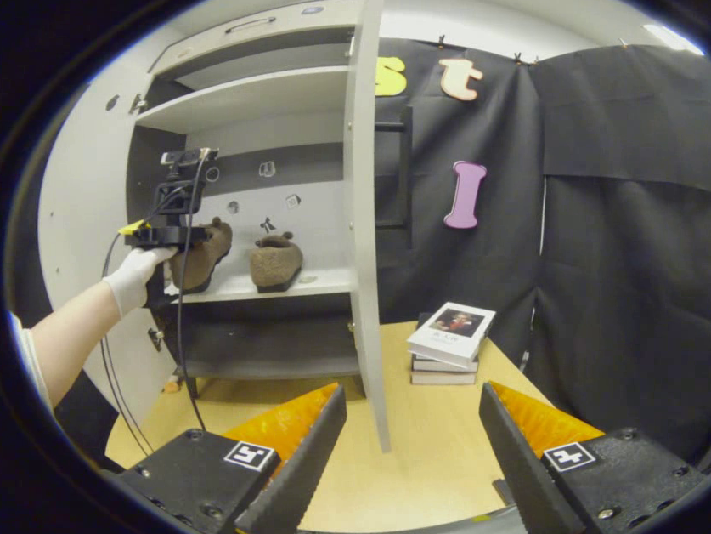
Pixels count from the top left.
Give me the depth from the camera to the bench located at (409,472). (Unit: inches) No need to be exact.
13 in

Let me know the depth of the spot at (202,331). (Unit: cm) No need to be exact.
67 cm

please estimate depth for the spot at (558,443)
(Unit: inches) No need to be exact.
2 in

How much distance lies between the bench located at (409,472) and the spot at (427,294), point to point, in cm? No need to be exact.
78 cm

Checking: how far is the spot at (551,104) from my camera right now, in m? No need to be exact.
0.68 m

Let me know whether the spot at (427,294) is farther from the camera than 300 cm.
nope

